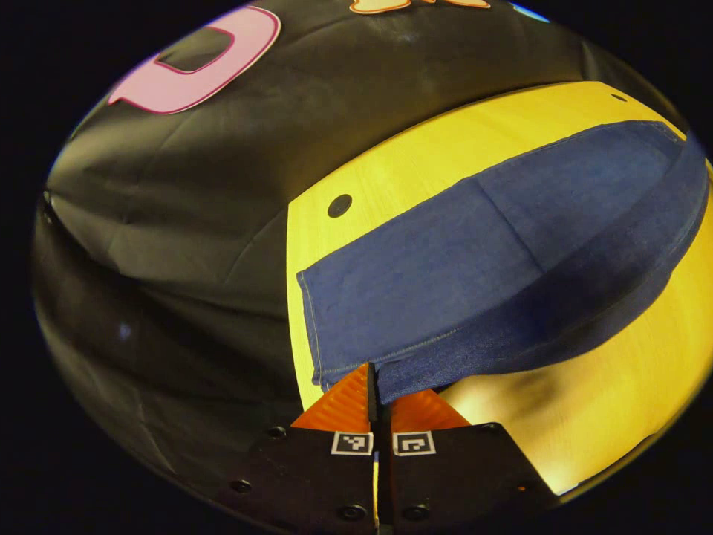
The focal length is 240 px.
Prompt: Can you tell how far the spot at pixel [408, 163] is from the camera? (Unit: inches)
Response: 15.9 inches.

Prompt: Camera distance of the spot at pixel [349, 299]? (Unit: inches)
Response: 12.8 inches.

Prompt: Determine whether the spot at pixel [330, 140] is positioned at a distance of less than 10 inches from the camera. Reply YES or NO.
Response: NO.

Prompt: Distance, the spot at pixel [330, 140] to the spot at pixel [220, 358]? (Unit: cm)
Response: 68.2 centimetres.

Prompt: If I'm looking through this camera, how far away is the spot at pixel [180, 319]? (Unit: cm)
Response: 54.2 centimetres.

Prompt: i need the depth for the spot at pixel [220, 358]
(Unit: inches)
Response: 21.5 inches.

